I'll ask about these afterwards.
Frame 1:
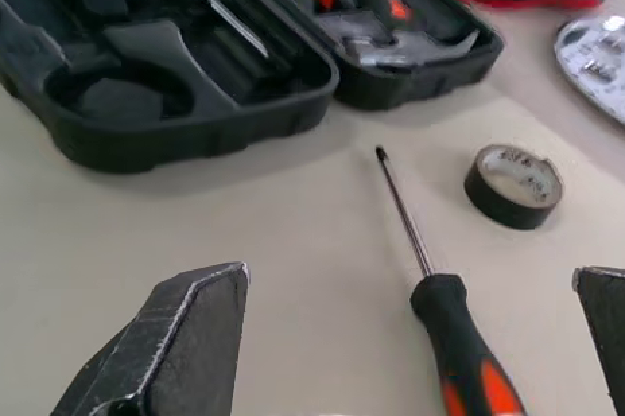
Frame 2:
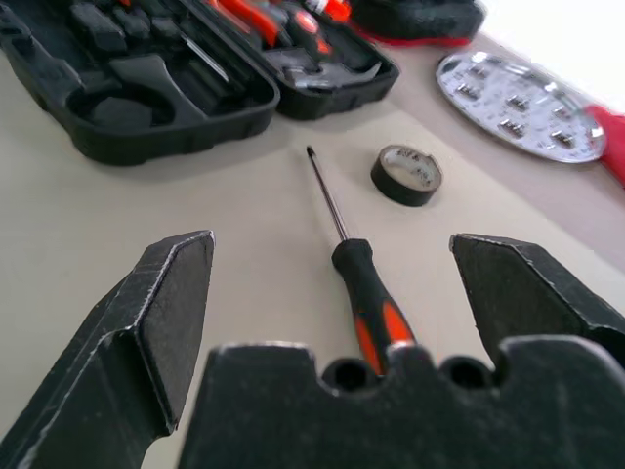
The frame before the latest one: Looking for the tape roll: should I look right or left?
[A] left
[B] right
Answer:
[B]
